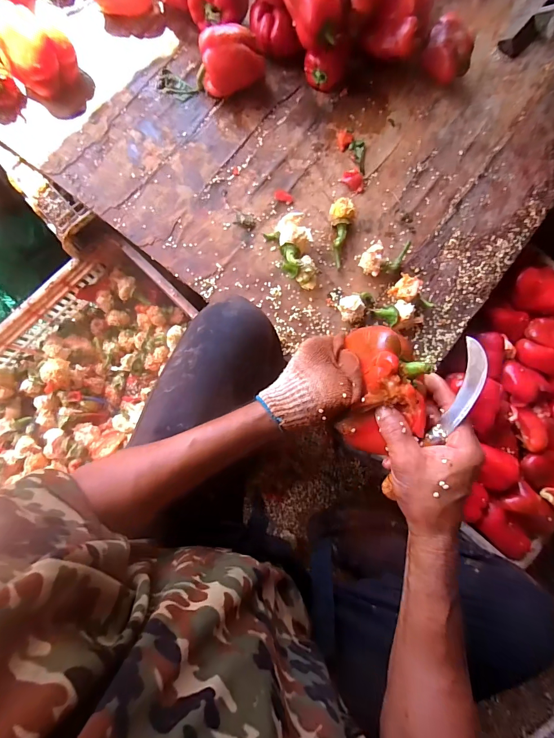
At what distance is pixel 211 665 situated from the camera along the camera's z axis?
0.228m

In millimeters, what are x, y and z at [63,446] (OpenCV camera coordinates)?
(-399, 146, 652)

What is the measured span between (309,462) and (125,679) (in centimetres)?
73.2

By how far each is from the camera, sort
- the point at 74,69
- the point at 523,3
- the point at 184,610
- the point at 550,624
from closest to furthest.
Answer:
the point at 184,610 → the point at 550,624 → the point at 74,69 → the point at 523,3

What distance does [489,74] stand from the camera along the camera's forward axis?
64.2 cm

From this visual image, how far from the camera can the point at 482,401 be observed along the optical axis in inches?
22.88

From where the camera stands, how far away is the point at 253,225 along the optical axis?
0.587 metres

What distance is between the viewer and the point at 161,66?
63.2 cm

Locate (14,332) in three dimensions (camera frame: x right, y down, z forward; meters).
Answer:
(-0.496, -0.068, 0.660)

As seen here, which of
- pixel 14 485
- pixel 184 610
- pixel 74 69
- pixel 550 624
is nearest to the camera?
pixel 184 610

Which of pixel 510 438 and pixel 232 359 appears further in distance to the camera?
pixel 510 438

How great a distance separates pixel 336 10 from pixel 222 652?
0.792 metres

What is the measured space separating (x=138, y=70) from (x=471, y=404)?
77.9 cm

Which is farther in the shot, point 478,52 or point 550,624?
point 478,52

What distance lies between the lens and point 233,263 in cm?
58.0

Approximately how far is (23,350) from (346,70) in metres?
0.795

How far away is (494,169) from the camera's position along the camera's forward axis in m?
0.617

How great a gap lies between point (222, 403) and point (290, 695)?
0.917ft

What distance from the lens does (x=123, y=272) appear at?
2.386 ft

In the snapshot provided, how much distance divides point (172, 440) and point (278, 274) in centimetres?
33.9

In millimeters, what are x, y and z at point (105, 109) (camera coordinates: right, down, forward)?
(-304, -460, 621)

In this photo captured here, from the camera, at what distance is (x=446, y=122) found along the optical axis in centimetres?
62.8

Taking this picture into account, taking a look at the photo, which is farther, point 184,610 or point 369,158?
point 369,158
